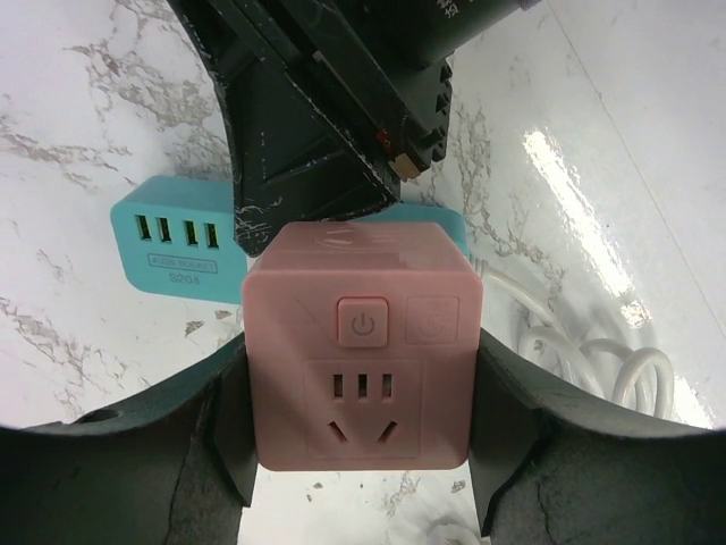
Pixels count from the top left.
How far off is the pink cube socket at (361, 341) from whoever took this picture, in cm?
Roughly 10.5 centimetres.
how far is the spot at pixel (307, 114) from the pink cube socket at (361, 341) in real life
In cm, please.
It comes to 7.1 centimetres.
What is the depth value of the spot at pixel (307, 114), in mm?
I'd say 132 millimetres.
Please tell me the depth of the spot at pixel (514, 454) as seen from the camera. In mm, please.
The camera is 89 millimetres from the spot at pixel (514, 454).
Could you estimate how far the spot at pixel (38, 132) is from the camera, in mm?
Somewhere near 227 millimetres.
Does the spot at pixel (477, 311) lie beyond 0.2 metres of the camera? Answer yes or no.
no
